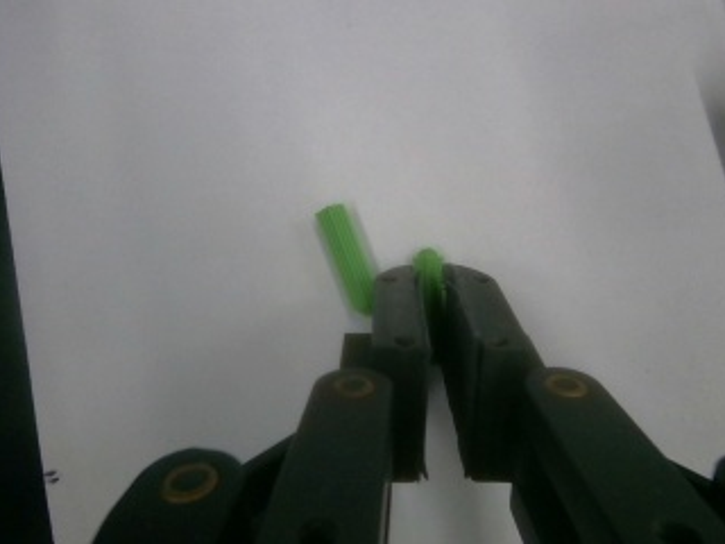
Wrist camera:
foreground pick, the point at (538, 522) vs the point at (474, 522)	the point at (538, 522)
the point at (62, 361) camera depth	11.7 cm
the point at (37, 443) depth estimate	11.7 cm
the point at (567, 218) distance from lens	11.1 cm
